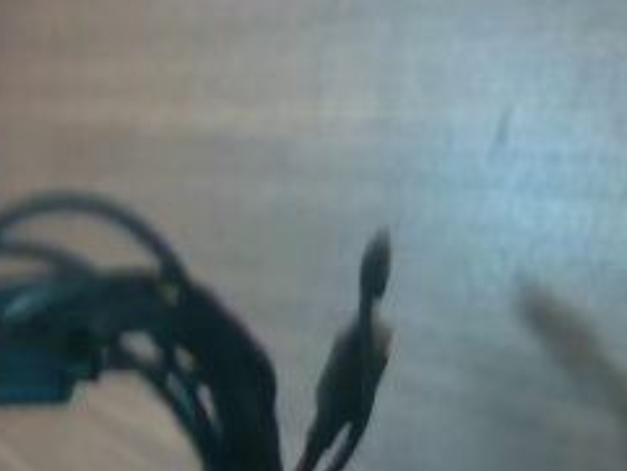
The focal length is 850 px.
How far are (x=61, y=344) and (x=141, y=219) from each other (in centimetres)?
28.6

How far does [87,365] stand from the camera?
0.564ft

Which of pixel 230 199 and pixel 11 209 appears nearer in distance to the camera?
pixel 230 199

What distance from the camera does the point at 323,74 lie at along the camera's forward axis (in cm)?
36.5

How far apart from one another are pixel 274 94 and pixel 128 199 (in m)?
0.119

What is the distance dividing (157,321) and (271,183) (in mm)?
211

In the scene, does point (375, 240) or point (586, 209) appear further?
point (375, 240)

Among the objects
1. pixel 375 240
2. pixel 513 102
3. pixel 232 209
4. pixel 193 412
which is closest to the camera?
pixel 193 412

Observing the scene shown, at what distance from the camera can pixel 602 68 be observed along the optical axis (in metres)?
0.264

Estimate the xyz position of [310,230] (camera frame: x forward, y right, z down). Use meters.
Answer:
(0.356, 0.000, -0.002)

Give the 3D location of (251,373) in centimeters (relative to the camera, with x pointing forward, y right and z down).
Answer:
(17.9, -1.2, 2.9)

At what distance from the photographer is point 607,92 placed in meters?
0.261

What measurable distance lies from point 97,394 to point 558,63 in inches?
11.86

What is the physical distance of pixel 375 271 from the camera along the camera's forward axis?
1.064ft

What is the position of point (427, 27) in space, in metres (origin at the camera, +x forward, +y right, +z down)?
(0.324, 0.044, -0.080)

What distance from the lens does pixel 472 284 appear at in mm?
290

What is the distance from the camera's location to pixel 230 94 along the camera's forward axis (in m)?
0.413

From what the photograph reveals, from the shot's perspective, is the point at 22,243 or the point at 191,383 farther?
the point at 22,243

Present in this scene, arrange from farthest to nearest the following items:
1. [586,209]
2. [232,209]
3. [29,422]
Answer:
[29,422] → [232,209] → [586,209]

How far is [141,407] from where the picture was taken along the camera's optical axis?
428 millimetres

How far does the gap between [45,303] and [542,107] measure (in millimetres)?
177

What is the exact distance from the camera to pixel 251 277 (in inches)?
14.99
